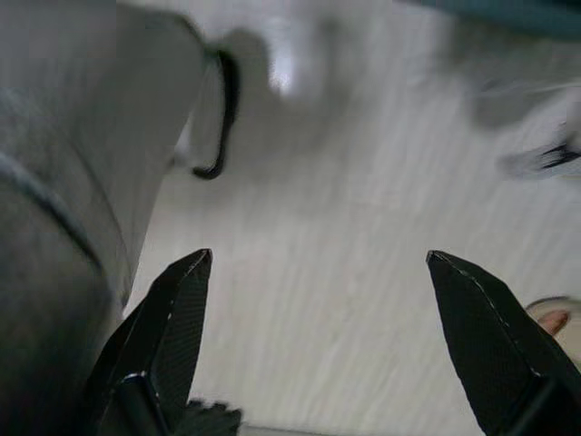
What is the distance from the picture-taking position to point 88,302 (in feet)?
0.260

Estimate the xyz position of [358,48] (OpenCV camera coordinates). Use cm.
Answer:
(7.9, -19.4, 43.6)

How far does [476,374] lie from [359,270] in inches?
19.47

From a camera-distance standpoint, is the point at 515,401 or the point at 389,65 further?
the point at 389,65

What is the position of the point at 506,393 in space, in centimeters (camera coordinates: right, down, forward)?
(4.4, 3.8, 7.4)

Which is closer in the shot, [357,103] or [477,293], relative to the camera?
[477,293]

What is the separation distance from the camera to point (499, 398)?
7.6cm

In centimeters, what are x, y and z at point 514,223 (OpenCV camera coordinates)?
(31.8, 1.9, 52.2)

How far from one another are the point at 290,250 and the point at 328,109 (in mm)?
216

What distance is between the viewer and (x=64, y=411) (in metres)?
0.069

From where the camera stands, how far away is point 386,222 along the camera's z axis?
1.750ft

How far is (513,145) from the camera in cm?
47.5

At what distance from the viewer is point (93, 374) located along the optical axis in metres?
0.067

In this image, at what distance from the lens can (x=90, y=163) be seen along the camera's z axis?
0.312 ft

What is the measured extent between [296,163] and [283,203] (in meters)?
0.063

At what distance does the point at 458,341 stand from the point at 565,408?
3.0 centimetres

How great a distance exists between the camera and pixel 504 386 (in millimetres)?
75

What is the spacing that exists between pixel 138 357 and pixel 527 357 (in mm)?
74

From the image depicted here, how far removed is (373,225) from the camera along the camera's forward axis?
1.763 ft

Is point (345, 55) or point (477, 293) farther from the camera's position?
point (345, 55)

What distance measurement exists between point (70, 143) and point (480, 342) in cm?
11.0
